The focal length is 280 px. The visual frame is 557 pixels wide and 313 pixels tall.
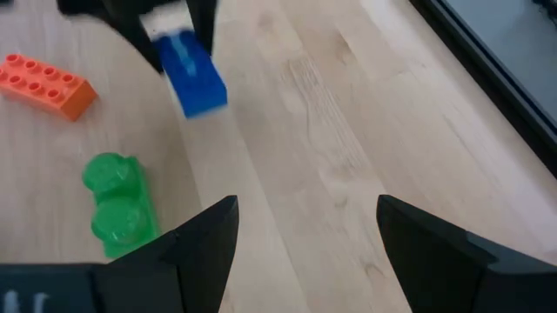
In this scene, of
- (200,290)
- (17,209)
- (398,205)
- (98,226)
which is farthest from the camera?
(17,209)

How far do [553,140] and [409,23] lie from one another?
181 millimetres

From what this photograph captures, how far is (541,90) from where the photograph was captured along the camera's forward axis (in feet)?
4.68

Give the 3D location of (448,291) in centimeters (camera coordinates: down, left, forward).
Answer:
(3.2, -4.1, 6.7)

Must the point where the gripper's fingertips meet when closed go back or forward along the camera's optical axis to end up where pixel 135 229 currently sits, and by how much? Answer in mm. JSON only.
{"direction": "forward", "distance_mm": 53}

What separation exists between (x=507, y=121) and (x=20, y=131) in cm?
42.2

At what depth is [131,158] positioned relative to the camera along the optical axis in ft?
0.64

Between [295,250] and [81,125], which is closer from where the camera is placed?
[295,250]

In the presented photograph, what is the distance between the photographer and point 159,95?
0.24m

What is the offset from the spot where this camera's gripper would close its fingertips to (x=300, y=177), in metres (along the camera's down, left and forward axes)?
(-0.004, -0.006, 0.112)

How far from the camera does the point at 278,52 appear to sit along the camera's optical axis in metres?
0.28

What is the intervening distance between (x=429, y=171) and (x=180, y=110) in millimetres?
215

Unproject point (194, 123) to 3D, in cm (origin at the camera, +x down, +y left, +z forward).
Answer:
(-2.9, 6.9, 23.1)

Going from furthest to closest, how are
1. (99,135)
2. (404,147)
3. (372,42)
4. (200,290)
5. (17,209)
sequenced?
(372,42) → (404,147) → (99,135) → (17,209) → (200,290)

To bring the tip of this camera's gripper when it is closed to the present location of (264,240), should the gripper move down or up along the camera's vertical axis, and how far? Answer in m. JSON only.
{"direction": "down", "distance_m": 0.038}

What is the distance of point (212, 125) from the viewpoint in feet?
0.76

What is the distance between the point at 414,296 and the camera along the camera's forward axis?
0.08 meters

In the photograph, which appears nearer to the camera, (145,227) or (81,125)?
(145,227)

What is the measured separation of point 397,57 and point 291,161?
0.552 feet

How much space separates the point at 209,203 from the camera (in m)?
0.20

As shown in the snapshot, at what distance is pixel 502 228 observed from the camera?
0.22 metres

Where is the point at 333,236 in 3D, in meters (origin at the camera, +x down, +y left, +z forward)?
(0.056, -0.040, 0.204)

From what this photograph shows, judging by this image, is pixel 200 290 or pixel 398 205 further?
pixel 398 205

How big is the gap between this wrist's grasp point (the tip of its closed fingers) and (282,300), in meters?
0.10

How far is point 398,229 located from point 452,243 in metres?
0.02

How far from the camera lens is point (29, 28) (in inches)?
10.08

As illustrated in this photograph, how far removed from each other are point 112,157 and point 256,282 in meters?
0.12
